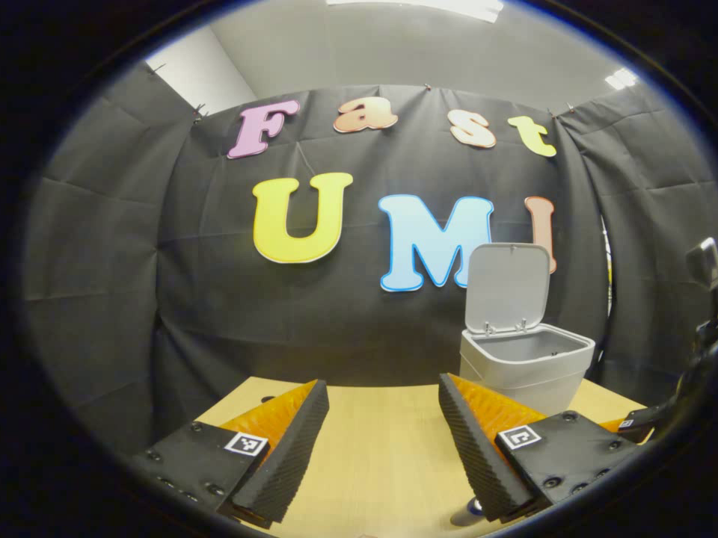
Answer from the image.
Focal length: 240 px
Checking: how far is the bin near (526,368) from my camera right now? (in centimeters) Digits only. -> 25
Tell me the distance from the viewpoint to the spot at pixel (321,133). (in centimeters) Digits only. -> 79
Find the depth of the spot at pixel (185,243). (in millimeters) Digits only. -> 786
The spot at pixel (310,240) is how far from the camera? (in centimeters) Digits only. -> 77
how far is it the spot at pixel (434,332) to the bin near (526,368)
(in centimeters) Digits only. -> 50
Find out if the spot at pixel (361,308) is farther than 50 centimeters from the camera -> Yep
